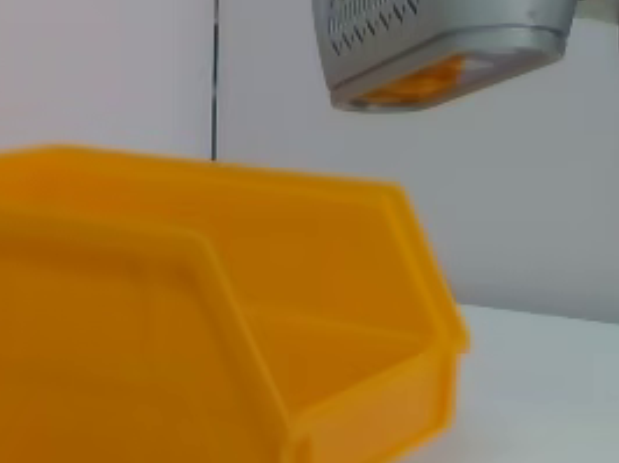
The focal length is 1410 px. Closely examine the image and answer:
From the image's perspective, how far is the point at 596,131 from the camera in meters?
0.869

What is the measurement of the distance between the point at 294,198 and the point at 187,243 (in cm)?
13.3

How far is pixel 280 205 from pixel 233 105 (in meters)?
0.375

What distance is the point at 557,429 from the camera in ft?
2.153

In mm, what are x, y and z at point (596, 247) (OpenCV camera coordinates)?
(180, 10, 878)

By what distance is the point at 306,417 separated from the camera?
1.528ft

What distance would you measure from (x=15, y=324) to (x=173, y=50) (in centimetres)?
42.7

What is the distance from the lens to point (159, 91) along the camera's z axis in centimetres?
90.2

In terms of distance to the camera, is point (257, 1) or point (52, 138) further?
point (257, 1)

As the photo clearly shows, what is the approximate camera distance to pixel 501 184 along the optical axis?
0.897 m

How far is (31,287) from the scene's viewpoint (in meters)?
0.507

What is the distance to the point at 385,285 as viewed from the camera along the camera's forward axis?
0.576 metres

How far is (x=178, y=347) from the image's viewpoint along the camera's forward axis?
1.570 ft

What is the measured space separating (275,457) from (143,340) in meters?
0.063

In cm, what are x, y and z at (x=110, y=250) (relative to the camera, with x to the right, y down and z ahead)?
(-6.7, 0.6, 48.2)

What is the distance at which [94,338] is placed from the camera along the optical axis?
19.58 inches

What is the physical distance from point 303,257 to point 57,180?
129 mm

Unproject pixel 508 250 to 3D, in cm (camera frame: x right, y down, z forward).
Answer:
(12.7, 1.2, 90.1)

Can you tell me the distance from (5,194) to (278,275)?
0.422 ft
